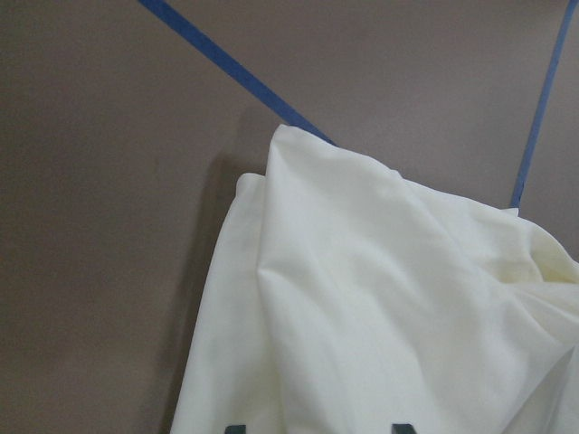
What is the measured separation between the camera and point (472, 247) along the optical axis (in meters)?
0.268

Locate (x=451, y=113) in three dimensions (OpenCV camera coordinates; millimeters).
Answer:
(120, -79, 313)

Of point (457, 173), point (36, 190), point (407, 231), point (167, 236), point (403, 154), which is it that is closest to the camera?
point (36, 190)

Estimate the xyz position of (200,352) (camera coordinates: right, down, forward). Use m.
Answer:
(-0.042, 0.062, 0.197)

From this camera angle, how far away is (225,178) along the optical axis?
8.64 inches

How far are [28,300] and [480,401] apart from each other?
0.238 meters

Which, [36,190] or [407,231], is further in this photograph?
[407,231]

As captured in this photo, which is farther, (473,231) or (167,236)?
(473,231)

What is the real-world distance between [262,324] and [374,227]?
80mm

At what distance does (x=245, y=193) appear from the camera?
0.219 meters

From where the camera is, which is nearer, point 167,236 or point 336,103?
point 167,236

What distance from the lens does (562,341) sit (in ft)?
0.865

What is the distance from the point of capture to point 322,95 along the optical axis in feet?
0.847

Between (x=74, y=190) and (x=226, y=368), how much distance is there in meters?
0.107

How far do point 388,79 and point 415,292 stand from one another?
5.73 inches

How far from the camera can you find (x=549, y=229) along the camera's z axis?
1.141ft

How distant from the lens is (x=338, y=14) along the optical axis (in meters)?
0.275

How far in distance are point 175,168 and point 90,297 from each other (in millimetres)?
71

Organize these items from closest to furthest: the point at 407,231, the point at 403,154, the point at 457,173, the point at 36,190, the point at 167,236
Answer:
the point at 36,190
the point at 167,236
the point at 407,231
the point at 403,154
the point at 457,173

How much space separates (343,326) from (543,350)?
14.4 centimetres

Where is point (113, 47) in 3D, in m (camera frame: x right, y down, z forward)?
(-0.085, -0.083, 0.203)

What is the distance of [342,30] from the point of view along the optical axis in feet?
0.900

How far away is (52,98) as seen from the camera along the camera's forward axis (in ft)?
0.613
